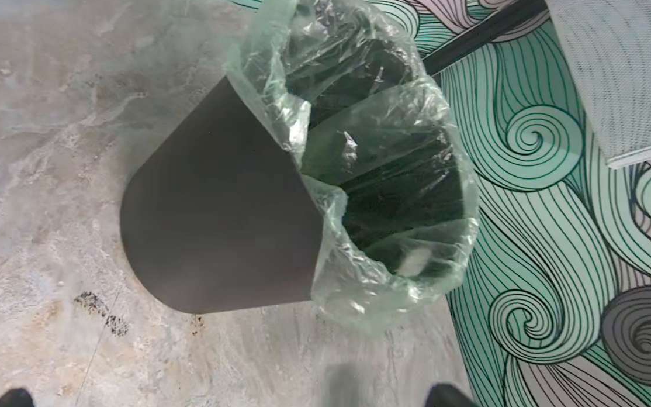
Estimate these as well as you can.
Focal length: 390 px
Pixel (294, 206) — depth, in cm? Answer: 21.7 centimetres
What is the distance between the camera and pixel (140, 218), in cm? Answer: 33.7 centimetres
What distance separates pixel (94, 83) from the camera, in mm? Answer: 379 millimetres
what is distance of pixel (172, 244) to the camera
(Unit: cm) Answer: 31.1 centimetres
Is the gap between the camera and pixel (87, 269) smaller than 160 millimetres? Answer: no
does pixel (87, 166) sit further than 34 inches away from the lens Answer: no
